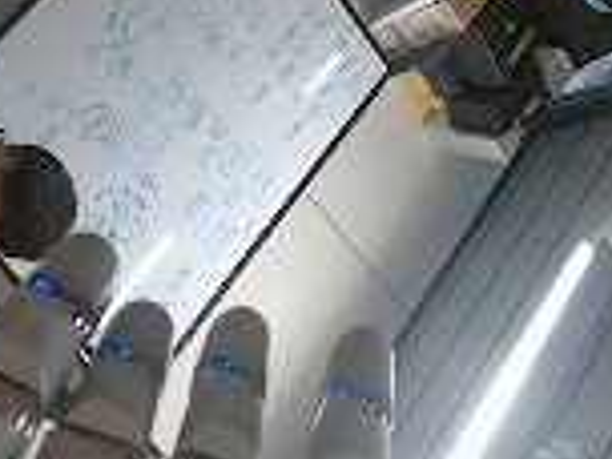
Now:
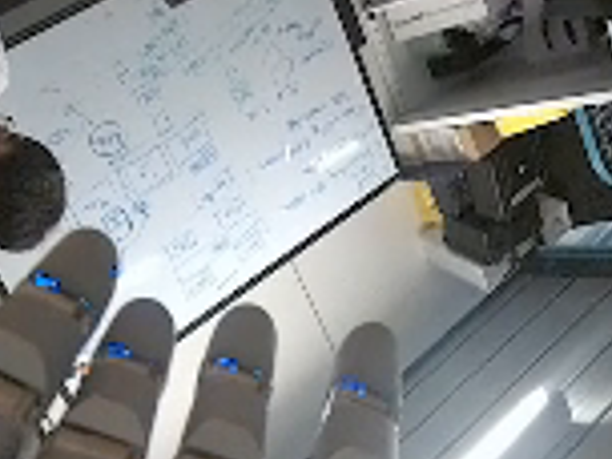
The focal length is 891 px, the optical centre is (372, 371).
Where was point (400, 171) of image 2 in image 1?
[389, 67]
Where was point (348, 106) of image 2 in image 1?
[321, 17]
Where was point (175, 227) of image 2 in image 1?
[184, 191]
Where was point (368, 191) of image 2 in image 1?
[362, 97]
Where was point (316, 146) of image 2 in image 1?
[300, 68]
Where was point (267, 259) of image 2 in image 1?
[281, 196]
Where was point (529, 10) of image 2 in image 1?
out of view
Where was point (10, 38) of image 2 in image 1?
out of view
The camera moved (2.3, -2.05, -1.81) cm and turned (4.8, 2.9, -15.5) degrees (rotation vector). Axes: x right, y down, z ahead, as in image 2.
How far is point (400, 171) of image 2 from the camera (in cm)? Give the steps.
In image 1: (389, 67)
Lens distortion: small, but non-square pixels can throw off triangulation
Estimated depth ≈ 283.0 cm
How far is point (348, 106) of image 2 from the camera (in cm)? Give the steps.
In image 1: (321, 17)
Lens distortion: small, but non-square pixels can throw off triangulation
Estimated depth ≈ 258.1 cm
